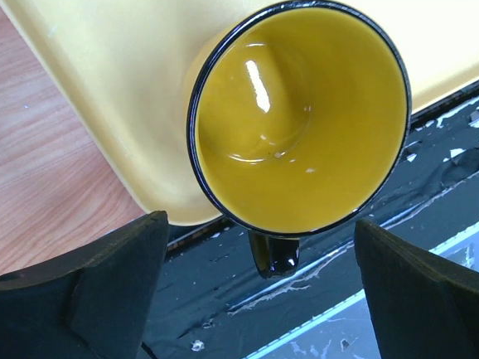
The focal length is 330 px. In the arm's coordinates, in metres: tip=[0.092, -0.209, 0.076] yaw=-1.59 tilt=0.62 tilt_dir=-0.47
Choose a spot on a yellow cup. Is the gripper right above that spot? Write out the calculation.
Yellow cup: at (298, 118)
Spot straight below the gripper: (259, 223)
Offset right in the image ~ 0.037 m
Offset up in the image ~ 0.041 m
Image right, in the arm's axes = (cos(yaw), sin(yaw)) = (cos(-1.59), sin(-1.59)) = (-0.019, -1.000)
Image up, in the arm's axes = (-sin(yaw), cos(yaw)) = (1.000, -0.019)
Move = offset right * image right + offset up * image up = 0.037 * (-0.019, -1.000) + 0.041 * (1.000, -0.019) = (0.040, -0.038) m
New position = tip + move = (0.092, -0.209) + (0.040, -0.038) = (0.132, -0.247) m
Distance to move = sqrt(0.040**2 + (-0.038)**2) = 0.055 m
Lined up (within 0.02 m)? 0.055 >= 0.02, so no
